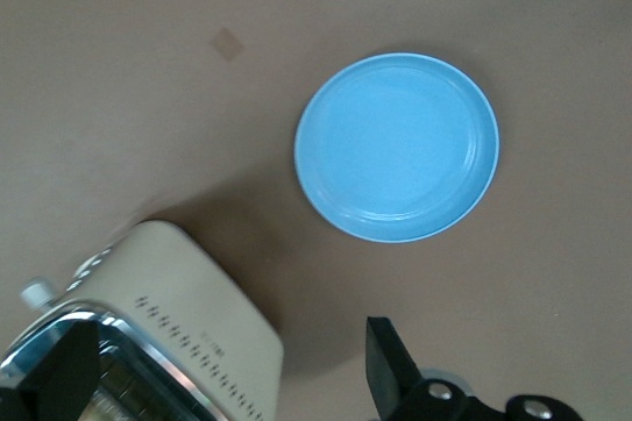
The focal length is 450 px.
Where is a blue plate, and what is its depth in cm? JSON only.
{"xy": [396, 147], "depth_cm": 46.6}
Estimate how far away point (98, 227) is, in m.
0.55
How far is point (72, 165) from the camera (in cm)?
53.0
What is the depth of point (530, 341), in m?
0.52
